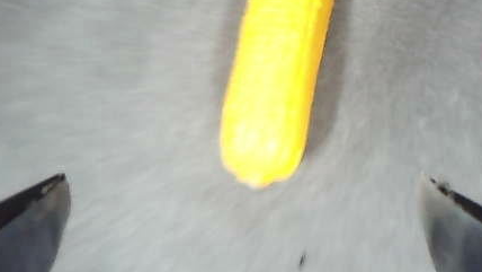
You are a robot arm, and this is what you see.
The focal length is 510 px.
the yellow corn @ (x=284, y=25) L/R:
right
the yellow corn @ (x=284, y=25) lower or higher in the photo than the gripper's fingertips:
higher
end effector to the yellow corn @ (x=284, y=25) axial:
0.107 meters
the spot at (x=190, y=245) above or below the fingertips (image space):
below
